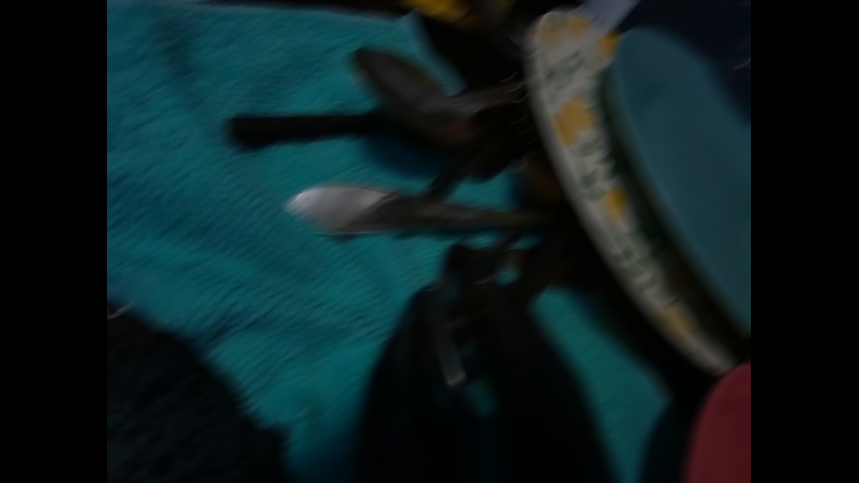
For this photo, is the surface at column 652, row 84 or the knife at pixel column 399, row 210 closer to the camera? The knife at pixel column 399, row 210, I think.
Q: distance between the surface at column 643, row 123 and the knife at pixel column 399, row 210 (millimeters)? It's about 146 millimeters.
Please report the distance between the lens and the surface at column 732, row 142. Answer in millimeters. It's about 253 millimeters away.
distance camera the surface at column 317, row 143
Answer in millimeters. I'd estimate 139 millimeters.
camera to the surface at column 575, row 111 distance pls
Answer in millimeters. Roughly 170 millimeters from the viewpoint.
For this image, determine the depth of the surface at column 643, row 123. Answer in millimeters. Around 202 millimeters.
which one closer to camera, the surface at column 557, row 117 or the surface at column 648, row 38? Pretty sure it's the surface at column 557, row 117.
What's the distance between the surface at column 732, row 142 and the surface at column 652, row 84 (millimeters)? Looks like 81 millimeters.
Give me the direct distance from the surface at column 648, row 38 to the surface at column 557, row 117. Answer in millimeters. It's about 108 millimeters.
